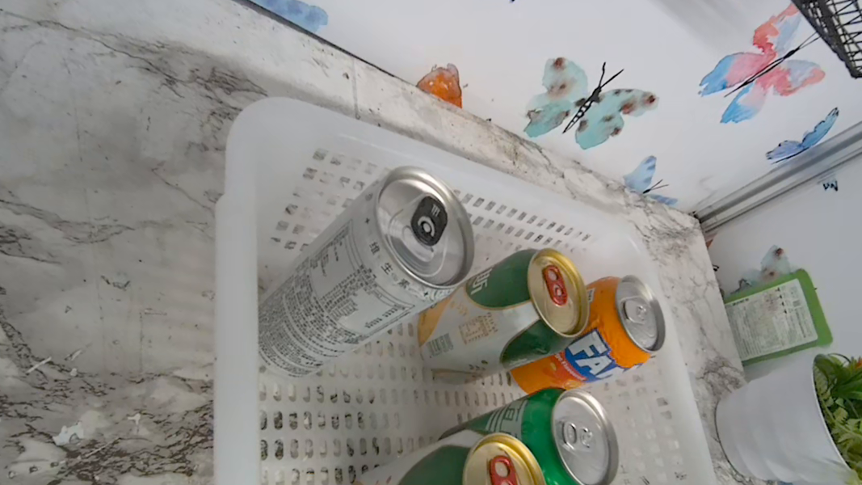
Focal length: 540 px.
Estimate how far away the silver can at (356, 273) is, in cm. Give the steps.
Physical size: about 5.0 cm
Edge pixels: (327, 228), (390, 326)
Apparent size = sqrt((390 - 327)^2 + (326 - 228)^2) = 117 px
Distance = focal length * physical size / apparent size = 540 * 5.0 / 117 = 23.1 cm
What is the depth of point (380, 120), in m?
0.458
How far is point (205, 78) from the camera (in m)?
0.368
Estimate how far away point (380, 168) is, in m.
0.313
